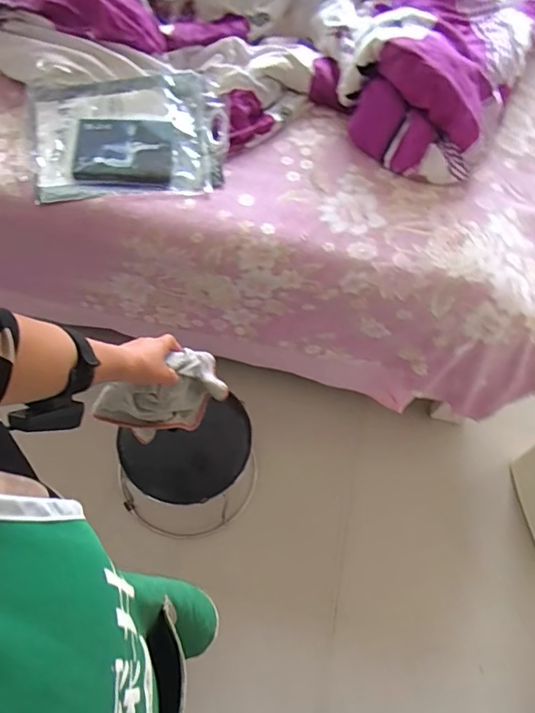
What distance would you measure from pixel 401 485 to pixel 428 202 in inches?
26.38

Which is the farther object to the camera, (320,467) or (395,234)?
(320,467)

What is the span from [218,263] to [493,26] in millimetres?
898

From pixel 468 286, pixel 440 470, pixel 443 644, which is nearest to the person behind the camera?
pixel 468 286

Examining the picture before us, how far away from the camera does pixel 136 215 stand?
104.8 cm

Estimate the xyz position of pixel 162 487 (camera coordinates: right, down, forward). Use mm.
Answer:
(-215, 270, 1021)

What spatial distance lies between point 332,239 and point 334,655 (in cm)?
93.6

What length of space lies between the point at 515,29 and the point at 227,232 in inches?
33.19

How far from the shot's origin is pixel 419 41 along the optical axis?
3.439 feet

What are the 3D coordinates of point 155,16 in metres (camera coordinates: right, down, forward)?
(-0.268, -0.806, 1.218)

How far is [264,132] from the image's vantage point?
115.8cm

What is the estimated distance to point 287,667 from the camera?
114.9 centimetres

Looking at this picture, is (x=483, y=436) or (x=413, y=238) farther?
(x=483, y=436)

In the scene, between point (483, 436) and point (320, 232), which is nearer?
point (320, 232)

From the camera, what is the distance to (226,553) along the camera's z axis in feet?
4.01

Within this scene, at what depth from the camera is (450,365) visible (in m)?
1.12

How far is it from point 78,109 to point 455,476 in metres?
1.28

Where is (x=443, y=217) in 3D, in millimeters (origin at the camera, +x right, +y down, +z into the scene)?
(362, -286, 1067)

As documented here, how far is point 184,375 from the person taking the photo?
703mm

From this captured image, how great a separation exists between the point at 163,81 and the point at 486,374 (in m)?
0.97

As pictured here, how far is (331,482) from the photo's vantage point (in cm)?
126.8

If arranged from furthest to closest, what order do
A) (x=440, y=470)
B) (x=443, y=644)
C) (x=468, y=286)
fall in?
1. (x=440, y=470)
2. (x=443, y=644)
3. (x=468, y=286)

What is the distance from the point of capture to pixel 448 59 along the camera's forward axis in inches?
40.78
